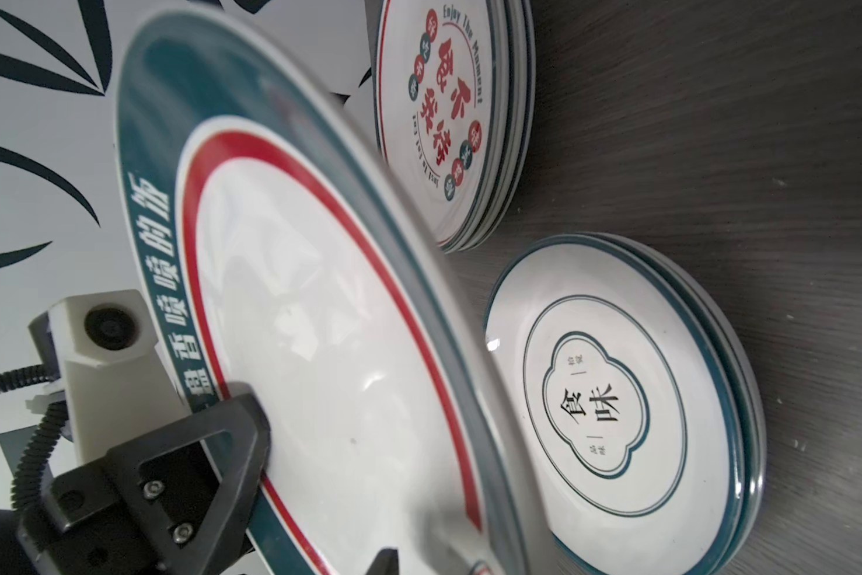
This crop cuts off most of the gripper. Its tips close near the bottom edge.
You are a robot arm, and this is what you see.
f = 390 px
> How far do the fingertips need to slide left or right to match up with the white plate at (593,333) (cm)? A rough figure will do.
right: 7 cm
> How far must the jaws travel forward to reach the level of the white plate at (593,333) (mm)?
124 mm
